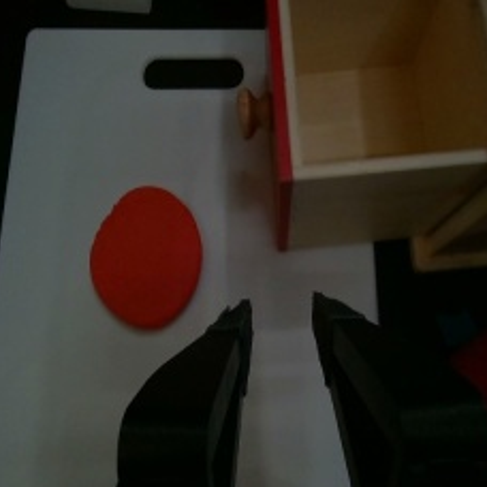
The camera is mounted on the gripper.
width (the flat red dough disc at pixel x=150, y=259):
6.7 centimetres.
